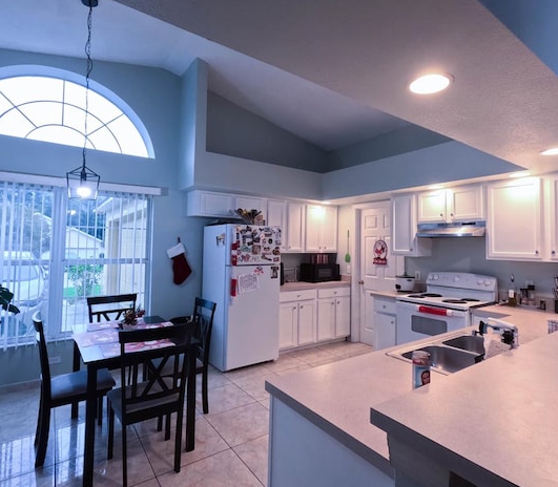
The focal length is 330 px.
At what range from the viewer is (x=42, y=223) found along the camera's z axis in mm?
3516

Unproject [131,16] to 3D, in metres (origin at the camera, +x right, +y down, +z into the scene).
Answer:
(-1.33, -2.08, 3.05)

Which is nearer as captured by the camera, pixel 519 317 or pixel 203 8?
pixel 203 8

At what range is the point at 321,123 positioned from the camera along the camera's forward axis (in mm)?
4729

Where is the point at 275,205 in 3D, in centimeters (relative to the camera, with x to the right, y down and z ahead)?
(-3, -55, 468)

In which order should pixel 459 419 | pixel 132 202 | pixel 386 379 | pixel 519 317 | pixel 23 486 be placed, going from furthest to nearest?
pixel 132 202, pixel 519 317, pixel 23 486, pixel 386 379, pixel 459 419

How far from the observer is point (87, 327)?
9.65 feet

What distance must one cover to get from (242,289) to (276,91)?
8.23 feet

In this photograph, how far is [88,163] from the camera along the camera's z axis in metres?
3.73

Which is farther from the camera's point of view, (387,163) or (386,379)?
(387,163)

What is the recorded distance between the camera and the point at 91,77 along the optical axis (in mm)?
3740

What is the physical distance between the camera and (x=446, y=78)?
1.23 meters

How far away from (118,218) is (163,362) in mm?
2167

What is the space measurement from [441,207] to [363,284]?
1732mm

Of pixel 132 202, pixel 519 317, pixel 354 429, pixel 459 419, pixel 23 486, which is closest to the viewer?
pixel 459 419

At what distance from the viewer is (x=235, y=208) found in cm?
432

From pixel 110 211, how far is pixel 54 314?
3.93 feet

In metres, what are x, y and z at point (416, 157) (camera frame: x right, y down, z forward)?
(1.57, -0.98, 3.67)

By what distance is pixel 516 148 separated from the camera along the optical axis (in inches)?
81.7

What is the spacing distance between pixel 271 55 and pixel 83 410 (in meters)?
3.35

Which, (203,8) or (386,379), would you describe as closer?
(203,8)

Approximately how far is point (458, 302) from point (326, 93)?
2831mm

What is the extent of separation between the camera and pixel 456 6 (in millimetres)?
837
